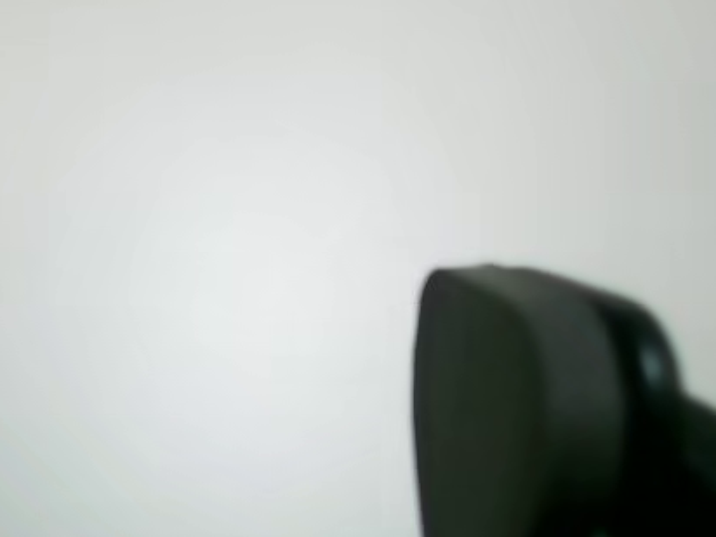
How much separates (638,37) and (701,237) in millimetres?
62

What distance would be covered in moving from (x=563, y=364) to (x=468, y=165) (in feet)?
0.655

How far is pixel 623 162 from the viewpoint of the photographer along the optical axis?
0.922 ft

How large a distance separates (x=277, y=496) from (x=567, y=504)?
0.166m

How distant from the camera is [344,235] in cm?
26.2

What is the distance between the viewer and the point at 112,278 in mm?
248

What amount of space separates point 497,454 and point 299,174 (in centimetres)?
19.0

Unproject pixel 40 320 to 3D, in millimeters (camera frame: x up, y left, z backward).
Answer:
(-13, 84, -241)

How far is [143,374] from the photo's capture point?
0.788ft

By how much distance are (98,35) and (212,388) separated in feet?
0.362

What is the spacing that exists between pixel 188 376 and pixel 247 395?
0.053ft

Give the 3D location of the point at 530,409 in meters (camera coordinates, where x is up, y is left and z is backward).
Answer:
(-0.012, -0.013, -0.079)

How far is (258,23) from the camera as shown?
0.283 meters

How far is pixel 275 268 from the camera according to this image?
25.6cm

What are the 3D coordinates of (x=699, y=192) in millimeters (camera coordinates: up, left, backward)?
(19, -89, -281)

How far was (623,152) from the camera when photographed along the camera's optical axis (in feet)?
0.926

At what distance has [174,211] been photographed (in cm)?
25.8

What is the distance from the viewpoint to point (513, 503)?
0.262 feet
